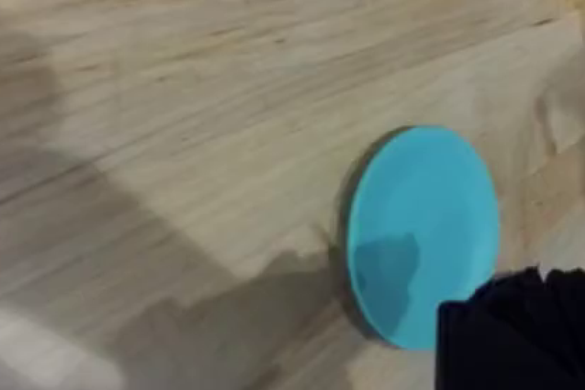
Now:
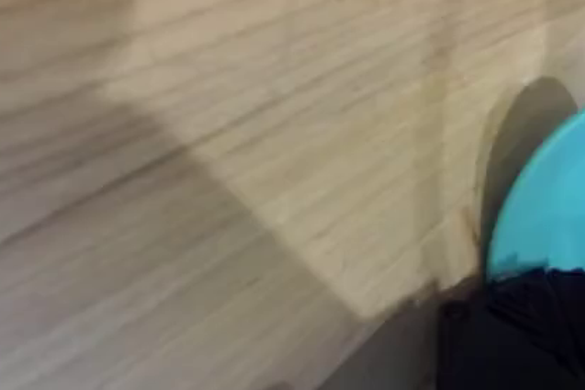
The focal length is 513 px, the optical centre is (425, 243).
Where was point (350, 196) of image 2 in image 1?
[187, 215]
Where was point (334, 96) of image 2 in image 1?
[164, 146]
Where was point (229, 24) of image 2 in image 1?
[65, 107]
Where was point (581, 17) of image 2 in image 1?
[442, 64]
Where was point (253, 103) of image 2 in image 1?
[89, 155]
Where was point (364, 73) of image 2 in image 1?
[192, 128]
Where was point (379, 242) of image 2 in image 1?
[222, 249]
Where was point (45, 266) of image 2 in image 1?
out of view
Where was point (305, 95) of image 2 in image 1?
[135, 147]
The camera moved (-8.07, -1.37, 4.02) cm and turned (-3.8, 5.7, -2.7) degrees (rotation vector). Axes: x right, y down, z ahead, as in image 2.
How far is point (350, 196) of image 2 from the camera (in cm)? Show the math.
In image 1: (187, 215)
Lens distortion: small
Corrected for the turn = (187, 215) rotated by (3.8, -5.7, 2.7) degrees = (122, 165)
Parallax in x = 122 - 350 = -228 px
Pixels from centre = 122 - 425 = -303 px
Depth = (focal length · move right - pixels from centre · move ahead) / parallax = (513 · (-8.07) - (-303) · 4.02) / (-228) = (-4139.91 - (-1218.06)) / (-228) = -2921.85 / (-228) = 12.8 cm
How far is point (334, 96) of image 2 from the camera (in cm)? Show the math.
In image 1: (164, 146)
Lens distortion: small
Corrected for the turn = (164, 146) rotated by (3.8, -5.7, 2.7) degrees = (97, 89)
Parallax in x = 97 - 334 = -237 px
Pixels from centre = 97 - 425 = -328 px
Depth = (focal length · move right - pixels from centre · move ahead) / parallax = (513 · (-8.07) - (-328) · 4.02) / (-237) = (-4139.91 - (-1318.56)) / (-237) = -2821.35 / (-237) = 11.9 cm
